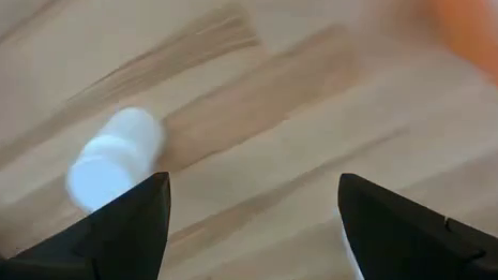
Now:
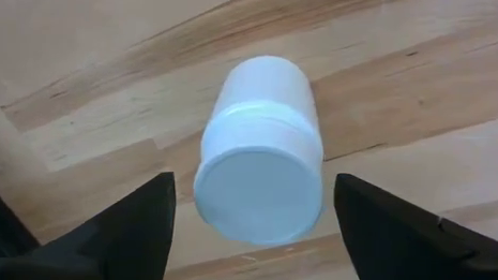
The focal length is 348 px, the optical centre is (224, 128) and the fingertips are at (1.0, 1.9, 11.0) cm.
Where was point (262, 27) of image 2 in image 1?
[123, 91]
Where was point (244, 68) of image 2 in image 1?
[115, 116]
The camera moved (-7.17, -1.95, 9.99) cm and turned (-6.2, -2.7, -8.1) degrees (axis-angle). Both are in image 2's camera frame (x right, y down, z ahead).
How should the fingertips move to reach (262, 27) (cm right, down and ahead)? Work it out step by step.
In image 1: (123, 91)
Lens distortion: small
Corrected for the turn = (123, 91) rotated by (6.2, 2.7, 8.1) degrees = (148, 40)
Parallax in x = 148 - 262 = -114 px
Pixels from centre = 148 - 224 = -76 px
Depth = (focal length × move right - pixels from centre × move ahead) / parallax = (348 × (-7.17) - (-76) × 9.99) / (-114) = (-2495.16 - (-759.24)) / (-114) = -1735.92 / (-114) = 15.2 cm
Right of the camera = (x - centre x) × depth / focal length = (262 - 224) × 15.2 / 348 = 1.7 cm
Down from the camera = (y - centre y) × depth / focal length = (27 - 128) × 15.2 / 348 = -4.4 cm
From the fingertips = (right, down, depth) - fingertips = (1.7, -4.4, 15.2) - (1.0, 1.9, 11.0) = (0.7, -6.3, 4.2) cm
Would the fingertips close on that exact spot? no
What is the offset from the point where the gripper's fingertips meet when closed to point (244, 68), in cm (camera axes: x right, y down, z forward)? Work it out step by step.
In image 1: (115, 116)
Lens distortion: small
Corrected for the turn = (115, 116) rotated by (6.2, 2.7, 8.1) degrees = (137, 64)
Parallax in x = 137 - 244 = -107 px
Pixels from centre = 137 - 224 = -87 px
Depth = (focal length × move right - pixels from centre × move ahead) / parallax = (348 × (-7.17) - (-87) × 9.99) / (-107) = (-2495.16 - (-869.13)) / (-107) = -1626.03 / (-107) = 15.2 cm
Right of the camera = (x - centre x) × depth / focal length = (244 - 224) × 15.2 / 348 = 0.9 cm
Down from the camera = (y - centre y) × depth / focal length = (68 - 128) × 15.2 / 348 = -2.6 cm
From the fingertips = (right, down, depth) - fingertips = (0.9, -2.6, 15.2) - (1.0, 1.9, 11.0) = (-0.1, -4.5, 4.2) cm
Would the fingertips close on that exact spot? no
